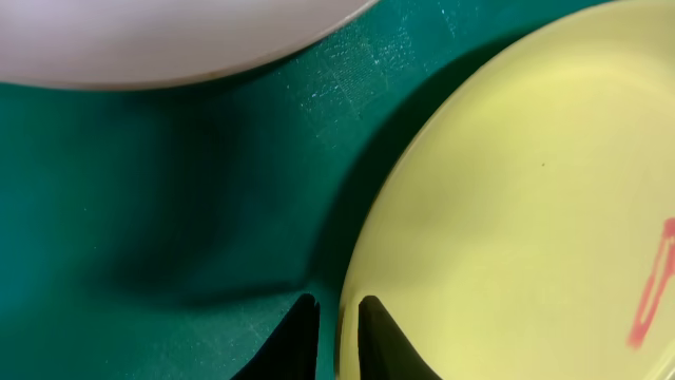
How far off is the white plate at (78, 43) from whoever took this picture in millimetres? No need to be exact. Tell me briefly. Answer: The white plate at (78, 43) sits about 72 mm away.
From the gripper's perspective, how far above or below its aim is the white plate at (78, 43) in millimetres? No need to be exact. Tell me briefly. Answer: Estimate: 69 mm up.
Please report the left/right offset of the white plate at (78, 43) from the gripper. In millimetres, please. No need to be exact. Tell me briefly. Answer: About 55 mm to the left.
